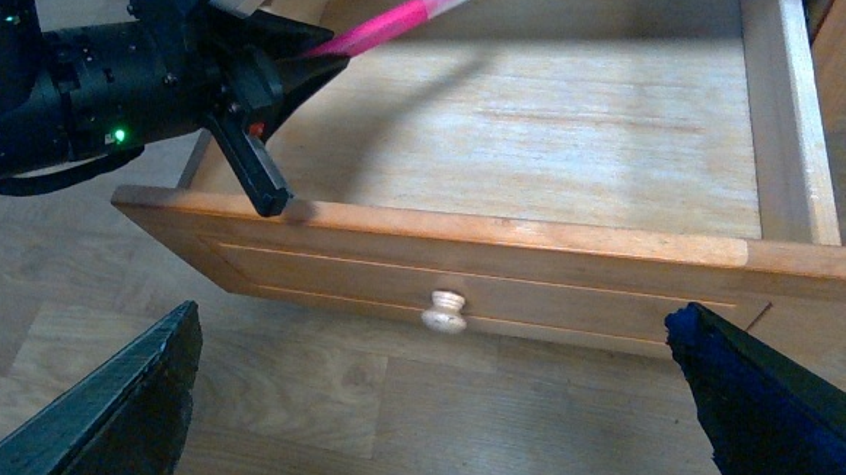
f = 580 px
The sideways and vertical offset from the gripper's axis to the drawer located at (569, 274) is 3.1 inches right and 3.8 inches down.
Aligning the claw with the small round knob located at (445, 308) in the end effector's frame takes 1.1 inches right and 5.7 inches down.
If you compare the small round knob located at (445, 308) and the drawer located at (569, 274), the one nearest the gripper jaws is the drawer.
